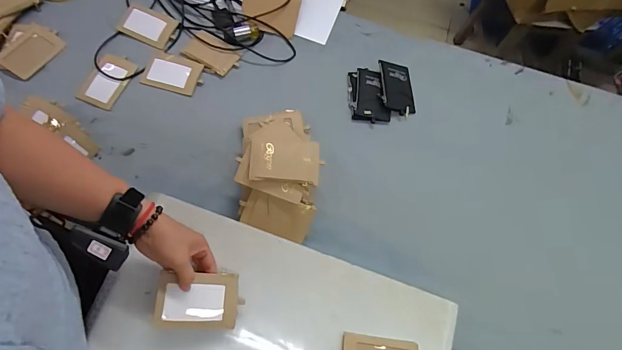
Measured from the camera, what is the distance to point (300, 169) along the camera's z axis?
0.56 m

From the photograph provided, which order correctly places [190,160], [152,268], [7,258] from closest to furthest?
1. [7,258]
2. [152,268]
3. [190,160]

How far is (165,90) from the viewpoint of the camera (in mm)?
685

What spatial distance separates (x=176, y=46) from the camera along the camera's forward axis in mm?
711

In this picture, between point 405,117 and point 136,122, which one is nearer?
point 136,122

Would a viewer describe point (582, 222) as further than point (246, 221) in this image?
Yes

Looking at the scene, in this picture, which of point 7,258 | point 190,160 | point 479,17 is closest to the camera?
point 7,258

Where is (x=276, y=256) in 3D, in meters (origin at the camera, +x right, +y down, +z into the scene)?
(-0.055, 0.127, 0.568)

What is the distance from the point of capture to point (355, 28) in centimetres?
79.5

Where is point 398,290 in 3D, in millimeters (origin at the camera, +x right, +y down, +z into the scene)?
(132, 175, 567)

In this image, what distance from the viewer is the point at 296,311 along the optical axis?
0.55 metres

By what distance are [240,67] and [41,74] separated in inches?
15.04

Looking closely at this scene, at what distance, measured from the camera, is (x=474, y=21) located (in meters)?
1.66

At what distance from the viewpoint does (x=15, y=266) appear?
25.1 centimetres

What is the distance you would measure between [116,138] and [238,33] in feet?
1.04

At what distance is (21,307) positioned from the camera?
0.841ft

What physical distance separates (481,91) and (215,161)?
55.6 centimetres

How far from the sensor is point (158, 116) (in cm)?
66.8

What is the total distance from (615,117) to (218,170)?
78.9 cm

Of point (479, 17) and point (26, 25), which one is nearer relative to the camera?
point (26, 25)

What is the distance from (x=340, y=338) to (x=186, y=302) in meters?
0.23

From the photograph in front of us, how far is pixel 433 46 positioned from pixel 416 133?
0.745 feet

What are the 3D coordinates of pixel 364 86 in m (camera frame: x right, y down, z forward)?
(0.104, -0.175, 0.717)
